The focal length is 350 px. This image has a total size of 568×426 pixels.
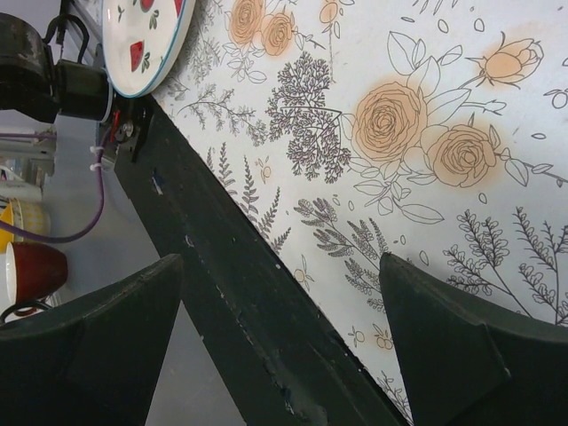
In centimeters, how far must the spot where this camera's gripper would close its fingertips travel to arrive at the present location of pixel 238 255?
12.0

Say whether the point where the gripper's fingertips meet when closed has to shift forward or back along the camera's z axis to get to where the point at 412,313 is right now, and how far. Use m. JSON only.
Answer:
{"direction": "back", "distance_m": 0.039}

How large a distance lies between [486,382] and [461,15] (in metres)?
0.147

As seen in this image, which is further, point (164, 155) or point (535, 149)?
point (164, 155)

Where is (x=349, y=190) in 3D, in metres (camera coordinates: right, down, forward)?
(0.035, -0.014, 0.191)

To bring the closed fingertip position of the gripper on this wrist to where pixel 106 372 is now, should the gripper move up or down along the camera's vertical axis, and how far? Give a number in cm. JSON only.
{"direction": "down", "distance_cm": 1.9}

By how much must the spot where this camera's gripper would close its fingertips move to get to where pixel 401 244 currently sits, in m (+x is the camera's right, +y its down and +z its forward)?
(0.059, -0.006, 0.021)

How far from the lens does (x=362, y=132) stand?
0.184 meters

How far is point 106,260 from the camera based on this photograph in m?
0.476

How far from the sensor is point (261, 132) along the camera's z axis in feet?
0.792

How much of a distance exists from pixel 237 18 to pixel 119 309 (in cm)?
24.0

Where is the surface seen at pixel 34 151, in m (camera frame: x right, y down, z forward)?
(-0.498, -0.131, 0.686)

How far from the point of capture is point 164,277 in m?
0.126

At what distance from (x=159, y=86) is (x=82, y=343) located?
32.9 cm

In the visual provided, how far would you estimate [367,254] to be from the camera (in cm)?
18.4

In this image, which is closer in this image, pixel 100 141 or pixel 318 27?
pixel 318 27

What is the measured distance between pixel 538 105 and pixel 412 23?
2.73 inches

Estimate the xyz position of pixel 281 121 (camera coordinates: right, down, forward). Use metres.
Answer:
(-0.002, -0.062, 0.227)

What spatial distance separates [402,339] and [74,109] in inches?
16.76

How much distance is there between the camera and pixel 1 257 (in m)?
0.667

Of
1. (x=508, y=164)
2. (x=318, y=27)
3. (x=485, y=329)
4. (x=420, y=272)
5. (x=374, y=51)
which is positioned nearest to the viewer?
(x=485, y=329)

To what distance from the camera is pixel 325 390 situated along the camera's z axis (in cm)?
20.6

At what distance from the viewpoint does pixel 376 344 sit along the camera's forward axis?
0.591 ft

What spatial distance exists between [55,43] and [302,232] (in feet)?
2.198

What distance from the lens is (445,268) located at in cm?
15.5

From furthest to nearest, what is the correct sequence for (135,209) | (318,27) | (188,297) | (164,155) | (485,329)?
(135,209) → (164,155) → (188,297) → (318,27) → (485,329)
